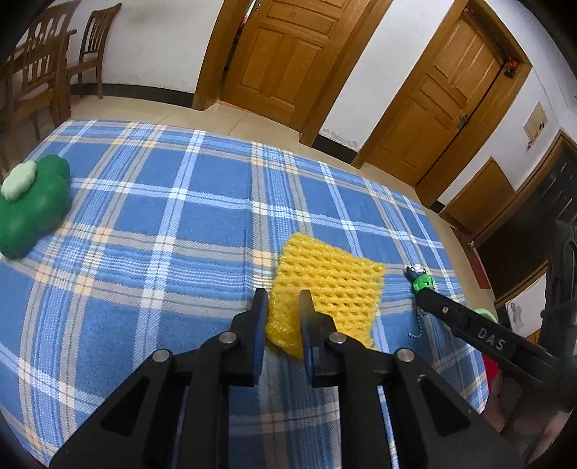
### The spot at pixel (260, 240) and the spot at pixel (392, 108): which one is nearer to the camera?
The spot at pixel (260, 240).

### The spot at pixel (454, 206) and the spot at pixel (236, 311): which one is nearer to the camera?
The spot at pixel (236, 311).

### What depth would a depth sensor at the camera report for the spot at pixel (351, 122)?
1.42 metres.

### What's the range from the camera to the spot at pixel (414, 98)?
1.33 metres.

### What's the camera's distance to the spot at pixel (218, 70)?
1.28 metres.

### Estimate the true distance between the spot at pixel (260, 240) and the spot at pixel (218, 70).
1.77 metres.

